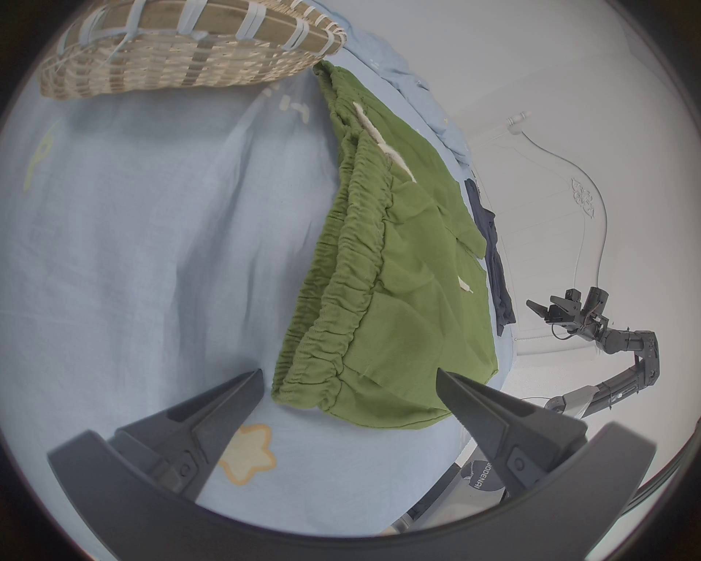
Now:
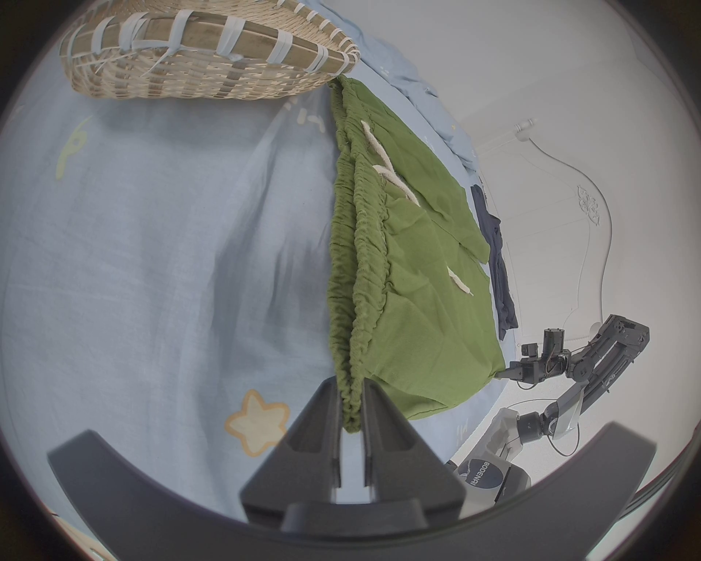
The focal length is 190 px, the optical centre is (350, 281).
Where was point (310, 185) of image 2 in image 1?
[291, 179]
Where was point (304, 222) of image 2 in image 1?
[284, 222]
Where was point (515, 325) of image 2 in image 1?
[512, 321]
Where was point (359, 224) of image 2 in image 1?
[347, 220]
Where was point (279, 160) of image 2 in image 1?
[255, 152]
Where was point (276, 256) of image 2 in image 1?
[251, 263]
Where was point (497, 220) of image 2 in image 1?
[492, 214]
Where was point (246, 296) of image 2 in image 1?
[215, 313]
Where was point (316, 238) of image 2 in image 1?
[298, 240]
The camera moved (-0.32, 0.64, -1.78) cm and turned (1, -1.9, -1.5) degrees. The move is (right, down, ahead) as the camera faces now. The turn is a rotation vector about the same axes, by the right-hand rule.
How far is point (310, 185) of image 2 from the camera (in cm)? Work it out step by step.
Same point in image 1: (291, 179)
Lens distortion: too large to triangulate
Depth by eye ≈ 13.7 cm
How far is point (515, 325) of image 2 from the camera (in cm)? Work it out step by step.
Same point in image 1: (512, 321)
Lens distortion: too large to triangulate
Depth by eye ≈ 50.1 cm
